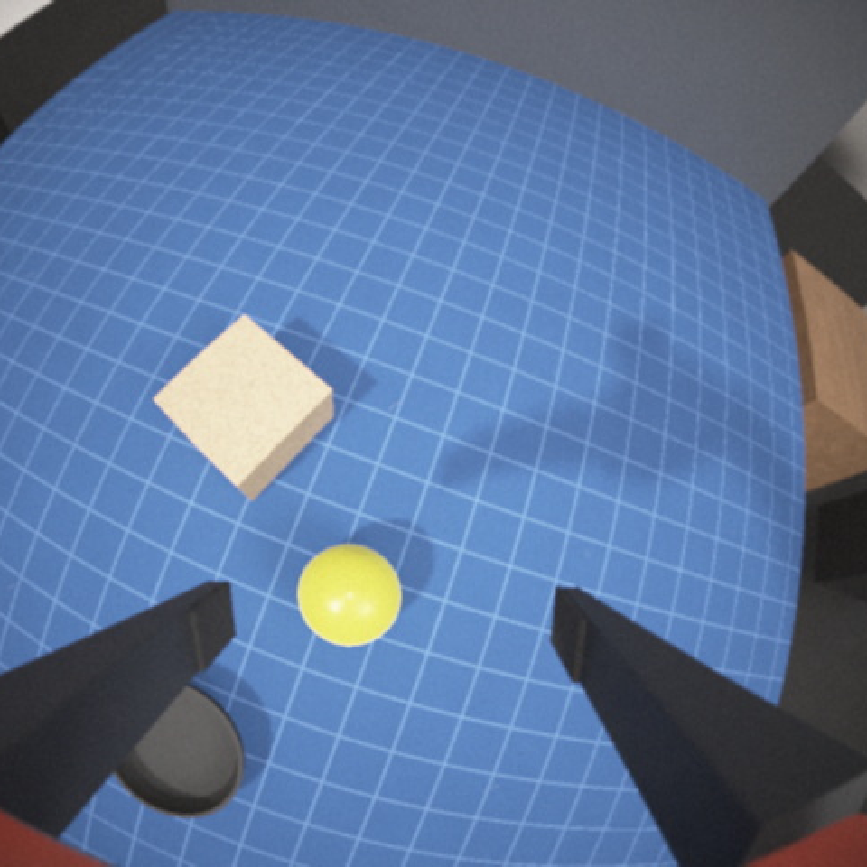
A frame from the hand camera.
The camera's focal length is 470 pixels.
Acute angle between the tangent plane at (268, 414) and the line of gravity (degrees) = 90°
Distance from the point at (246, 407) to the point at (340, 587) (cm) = 11.0 cm
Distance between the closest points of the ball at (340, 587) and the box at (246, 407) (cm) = 5.4 cm
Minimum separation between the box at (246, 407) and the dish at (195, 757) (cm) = 11.5 cm
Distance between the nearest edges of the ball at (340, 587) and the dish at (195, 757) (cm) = 7.3 cm
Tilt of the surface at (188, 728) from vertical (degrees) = 90°
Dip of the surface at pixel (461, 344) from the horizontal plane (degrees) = 0°
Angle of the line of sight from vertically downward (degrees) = 22°
